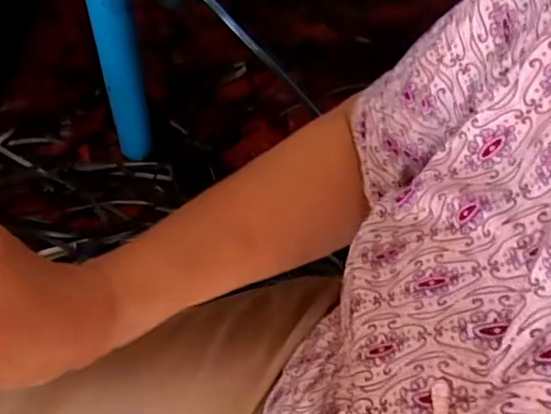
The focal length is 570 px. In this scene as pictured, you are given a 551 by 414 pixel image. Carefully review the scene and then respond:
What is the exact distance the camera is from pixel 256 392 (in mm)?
363

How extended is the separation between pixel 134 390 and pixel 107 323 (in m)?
0.10

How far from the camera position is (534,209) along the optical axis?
227 millimetres

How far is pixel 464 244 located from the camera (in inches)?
9.54

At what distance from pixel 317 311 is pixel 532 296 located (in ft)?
0.70

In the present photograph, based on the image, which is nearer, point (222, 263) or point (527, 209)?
point (527, 209)

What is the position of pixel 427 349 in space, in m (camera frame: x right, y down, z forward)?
(0.052, 0.050, 0.215)

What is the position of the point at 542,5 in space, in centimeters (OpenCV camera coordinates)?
(9.9, -7.7, 23.1)

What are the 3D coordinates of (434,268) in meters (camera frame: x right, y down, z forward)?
(0.062, 0.024, 0.243)

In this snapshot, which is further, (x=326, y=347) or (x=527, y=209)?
(x=326, y=347)

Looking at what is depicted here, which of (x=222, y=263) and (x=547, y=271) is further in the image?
(x=222, y=263)

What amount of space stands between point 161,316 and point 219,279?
4.0 cm

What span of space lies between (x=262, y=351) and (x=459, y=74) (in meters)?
0.21

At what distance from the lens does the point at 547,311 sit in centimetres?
19.5

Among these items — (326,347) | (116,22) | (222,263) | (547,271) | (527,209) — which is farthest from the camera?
(116,22)

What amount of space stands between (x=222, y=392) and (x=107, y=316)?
121 mm

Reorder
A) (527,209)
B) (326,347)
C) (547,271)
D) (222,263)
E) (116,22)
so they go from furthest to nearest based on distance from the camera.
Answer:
(116,22) > (326,347) > (222,263) > (527,209) > (547,271)

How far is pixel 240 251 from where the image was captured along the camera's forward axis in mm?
325

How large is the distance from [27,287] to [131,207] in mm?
687

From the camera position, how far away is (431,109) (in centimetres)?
28.9

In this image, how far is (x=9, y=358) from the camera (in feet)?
0.75

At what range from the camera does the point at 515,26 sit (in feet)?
0.81

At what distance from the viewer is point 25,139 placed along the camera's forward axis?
994mm
